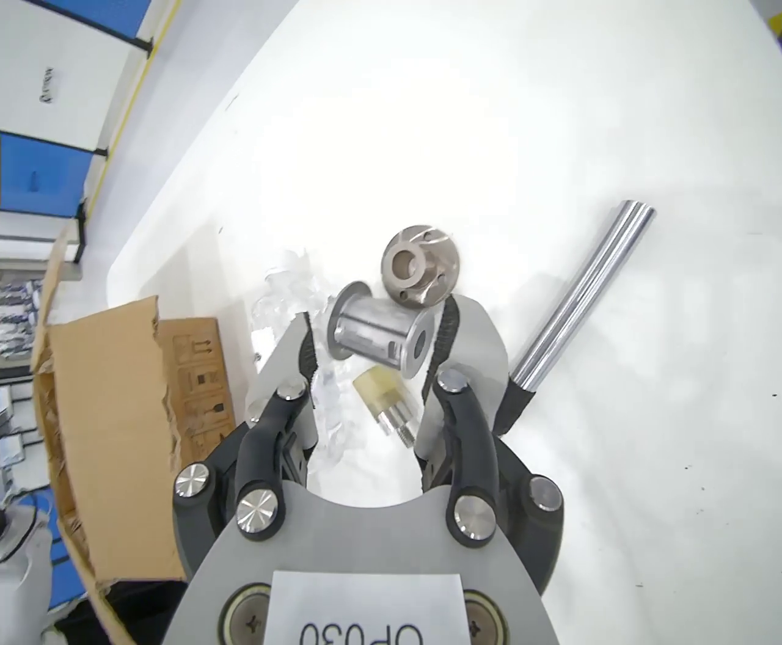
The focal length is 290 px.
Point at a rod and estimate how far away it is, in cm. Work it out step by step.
Location: (580, 300)
Edges: (523, 389), (641, 202)
Apparent size = √((641 - 523)² + (389 - 202)²) = 221 px
Physical size ≈ 10.9 cm
Depth = focal length × physical size / apparent size = 290 × 10.9 / 221 = 14.3 cm
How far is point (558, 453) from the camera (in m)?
0.159
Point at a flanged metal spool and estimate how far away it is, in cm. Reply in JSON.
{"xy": [372, 336], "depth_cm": 17.1}
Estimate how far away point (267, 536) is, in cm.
5.8
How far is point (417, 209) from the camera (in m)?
0.205
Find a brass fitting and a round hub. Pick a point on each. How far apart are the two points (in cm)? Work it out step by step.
Brass fitting: at (388, 404), depth ≈ 20.2 cm
Round hub: at (421, 265), depth ≈ 17.5 cm
Offset in the image plane ≈ 9.3 cm
Depth offset = 20.2 - 17.5 = 2.7 cm
Straight-line distance = √(offset in the image plane² + depth offset²) = √(9.3² + 2.7²) = 9.7 cm
